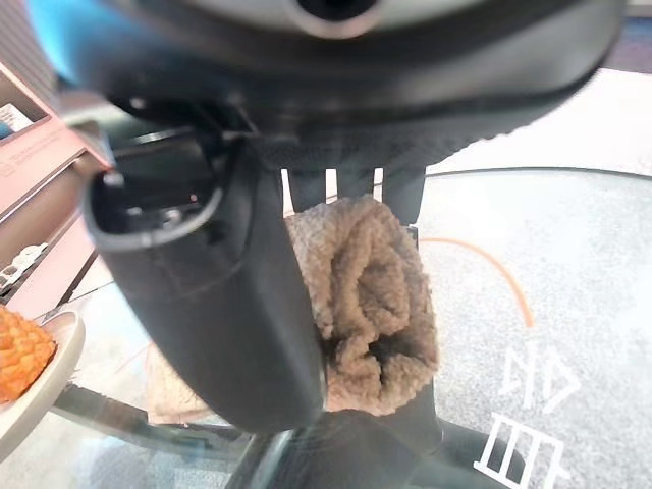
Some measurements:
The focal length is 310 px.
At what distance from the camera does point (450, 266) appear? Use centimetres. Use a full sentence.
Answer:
The distance from the camera to point (450, 266) is 18.7 centimetres.
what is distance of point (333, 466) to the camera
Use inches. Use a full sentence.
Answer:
Point (333, 466) has a depth from the camera of 5.6 inches.
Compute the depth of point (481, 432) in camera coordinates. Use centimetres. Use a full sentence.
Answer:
Point (481, 432) is at a depth of 12.0 centimetres.
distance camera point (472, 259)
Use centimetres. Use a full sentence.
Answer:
From where the picture was taken, point (472, 259) is about 18.5 centimetres away.
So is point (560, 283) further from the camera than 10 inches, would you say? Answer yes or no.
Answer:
no
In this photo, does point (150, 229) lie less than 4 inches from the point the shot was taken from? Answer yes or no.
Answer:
yes
